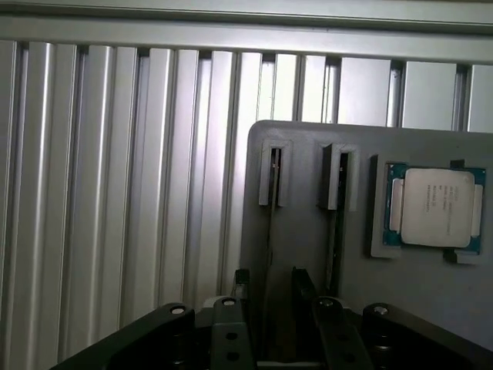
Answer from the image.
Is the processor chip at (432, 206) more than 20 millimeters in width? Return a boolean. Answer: true
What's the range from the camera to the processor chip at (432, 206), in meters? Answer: 0.163 meters
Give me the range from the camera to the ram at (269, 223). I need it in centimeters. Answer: 18.0 centimeters
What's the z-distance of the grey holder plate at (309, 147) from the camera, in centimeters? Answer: 18.0 centimeters
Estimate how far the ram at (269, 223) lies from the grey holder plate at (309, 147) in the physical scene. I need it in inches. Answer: 2.0 inches
